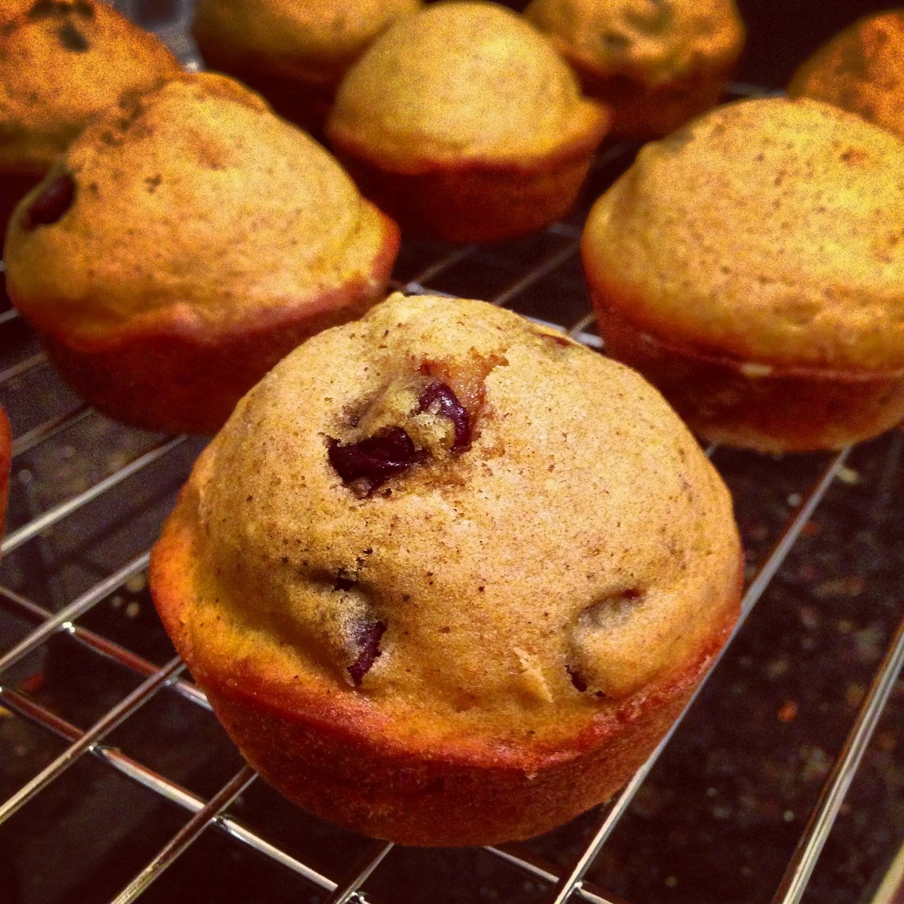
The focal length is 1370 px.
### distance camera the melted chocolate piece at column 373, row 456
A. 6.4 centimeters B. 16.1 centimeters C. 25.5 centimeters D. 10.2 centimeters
B

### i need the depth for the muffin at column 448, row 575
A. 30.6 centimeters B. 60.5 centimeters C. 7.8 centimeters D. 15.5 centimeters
D

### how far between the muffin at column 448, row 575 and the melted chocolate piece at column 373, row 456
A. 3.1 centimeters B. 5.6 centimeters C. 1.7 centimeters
C

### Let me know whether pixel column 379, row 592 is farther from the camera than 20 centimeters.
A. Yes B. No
B

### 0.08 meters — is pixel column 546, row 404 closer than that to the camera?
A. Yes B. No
B

